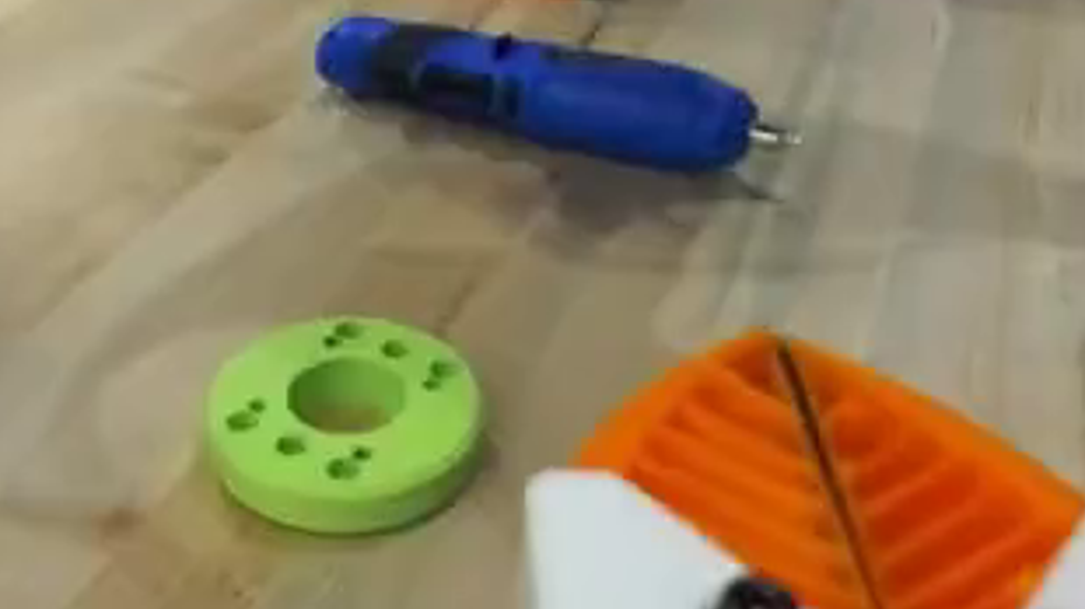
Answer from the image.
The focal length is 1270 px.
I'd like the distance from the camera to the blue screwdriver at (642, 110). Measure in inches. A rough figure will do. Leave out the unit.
22
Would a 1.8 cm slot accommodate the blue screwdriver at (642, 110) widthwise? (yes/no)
no
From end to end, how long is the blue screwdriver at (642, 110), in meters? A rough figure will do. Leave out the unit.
0.23
